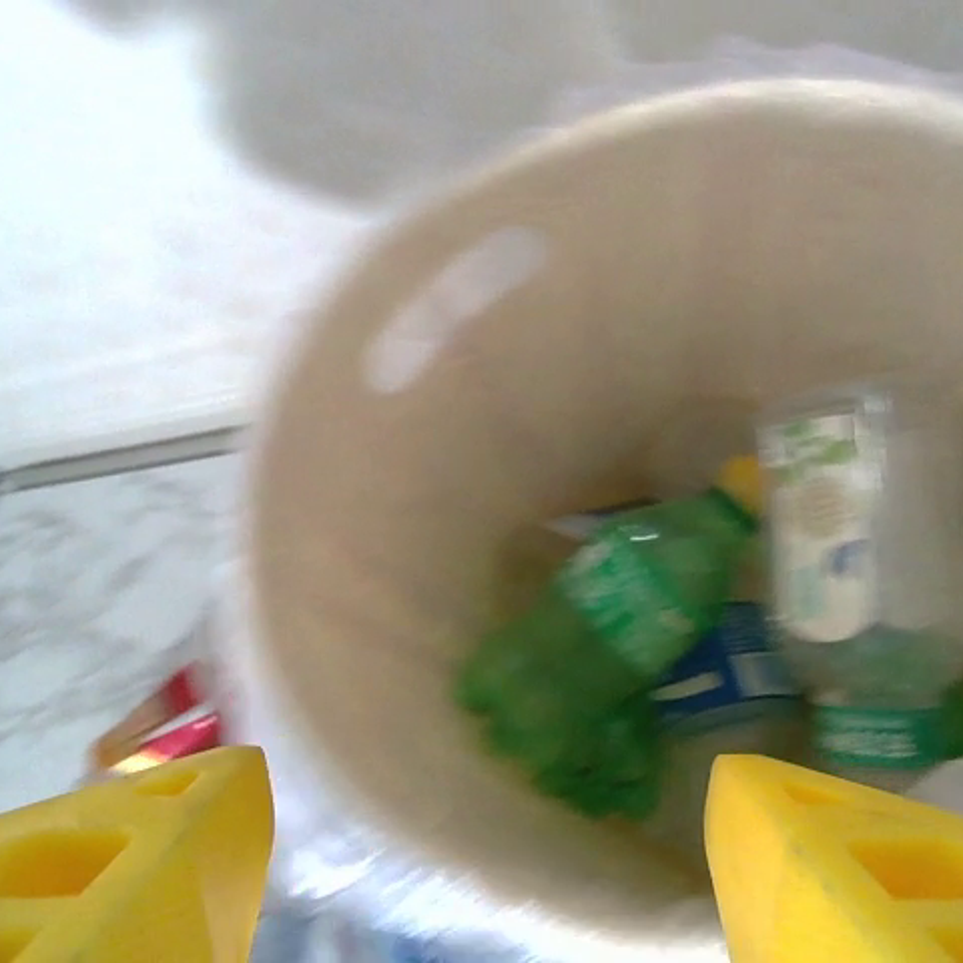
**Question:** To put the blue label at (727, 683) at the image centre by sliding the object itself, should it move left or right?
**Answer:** left

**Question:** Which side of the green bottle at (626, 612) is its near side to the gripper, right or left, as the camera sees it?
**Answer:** left

